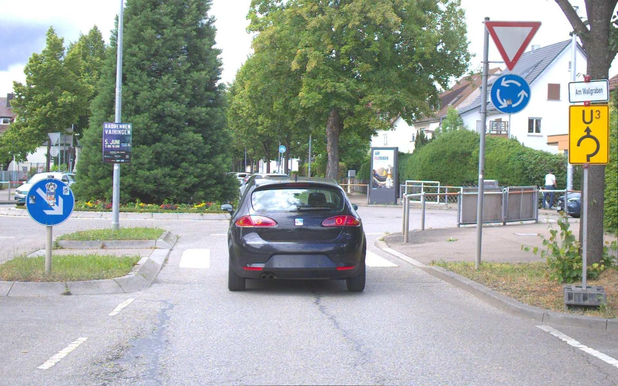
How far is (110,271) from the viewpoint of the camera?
14.3 metres

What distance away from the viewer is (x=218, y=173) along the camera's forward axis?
37026mm

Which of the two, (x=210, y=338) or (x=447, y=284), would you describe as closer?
(x=210, y=338)

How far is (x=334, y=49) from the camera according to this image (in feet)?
186

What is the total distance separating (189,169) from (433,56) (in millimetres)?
29057

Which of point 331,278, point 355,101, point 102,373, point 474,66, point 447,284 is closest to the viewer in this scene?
point 102,373

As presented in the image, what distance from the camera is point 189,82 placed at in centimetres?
3737

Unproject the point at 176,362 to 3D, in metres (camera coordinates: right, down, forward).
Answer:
(-1.04, 1.37, 8.78)

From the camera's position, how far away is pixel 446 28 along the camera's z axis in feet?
198

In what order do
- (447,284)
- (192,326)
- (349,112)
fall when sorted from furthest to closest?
(349,112) > (447,284) > (192,326)

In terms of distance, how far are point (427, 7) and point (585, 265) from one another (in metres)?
48.1

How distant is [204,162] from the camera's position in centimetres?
3676

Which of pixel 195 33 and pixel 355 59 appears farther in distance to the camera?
pixel 355 59

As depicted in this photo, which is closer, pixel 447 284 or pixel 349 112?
pixel 447 284

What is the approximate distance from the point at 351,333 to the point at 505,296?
3040mm

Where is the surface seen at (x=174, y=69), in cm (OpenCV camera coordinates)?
(-448, -402, 3740)

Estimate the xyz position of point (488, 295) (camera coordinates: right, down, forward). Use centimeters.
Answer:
(219, 128, 1335)

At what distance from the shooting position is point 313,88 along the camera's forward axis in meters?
57.3

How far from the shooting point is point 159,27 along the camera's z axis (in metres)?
37.2

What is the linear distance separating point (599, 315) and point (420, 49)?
53944mm

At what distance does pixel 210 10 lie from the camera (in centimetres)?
3842

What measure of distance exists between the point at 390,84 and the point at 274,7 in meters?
8.95

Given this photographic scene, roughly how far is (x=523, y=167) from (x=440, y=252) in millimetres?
29633
